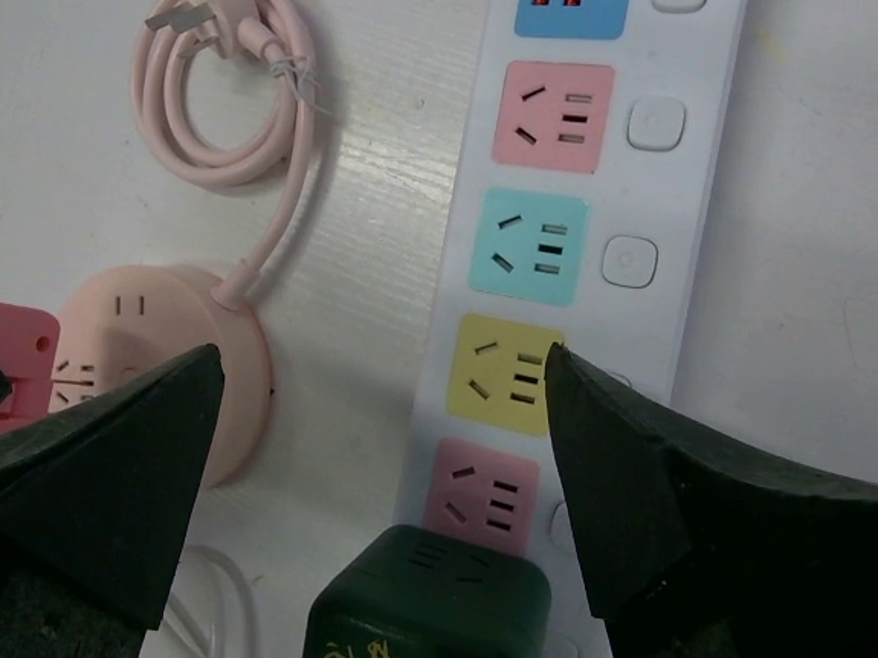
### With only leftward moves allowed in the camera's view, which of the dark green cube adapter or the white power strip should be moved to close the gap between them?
the white power strip

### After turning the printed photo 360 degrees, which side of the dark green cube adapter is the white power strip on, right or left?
right

